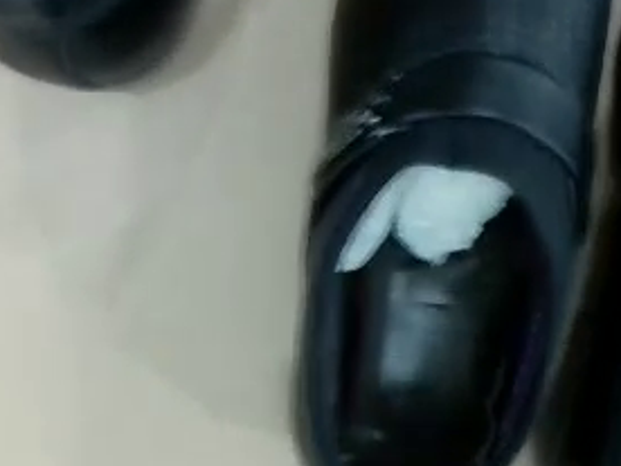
farther from lens, the point at (385, 356) or the point at (354, 145): The point at (385, 356).
the point at (210, 75) depth value: 0.297 meters.
the point at (244, 113) range from camera: 0.298 meters.
depth to the point at (322, 230): 0.227 meters.
measured depth of the point at (295, 25): 0.294 meters.
the point at (109, 32) range from camera: 0.230 meters.
